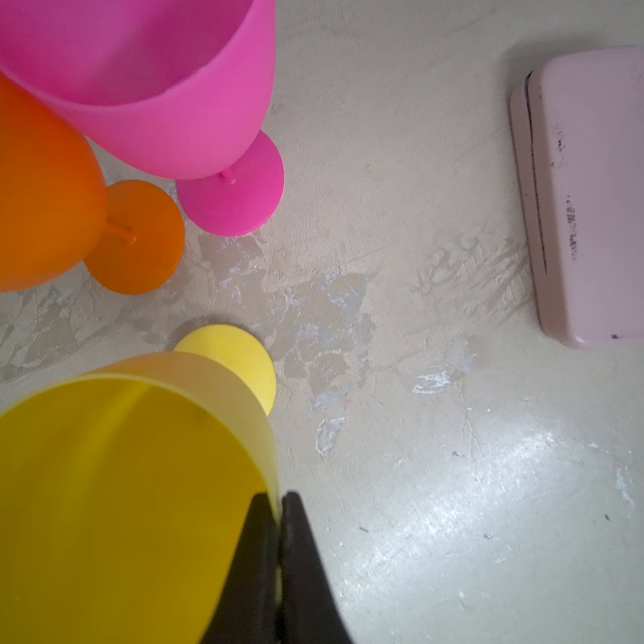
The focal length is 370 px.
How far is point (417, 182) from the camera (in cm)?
25.0
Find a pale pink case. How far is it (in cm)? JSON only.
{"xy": [601, 201], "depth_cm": 21.5}
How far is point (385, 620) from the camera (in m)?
0.25
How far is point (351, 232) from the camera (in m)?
0.25
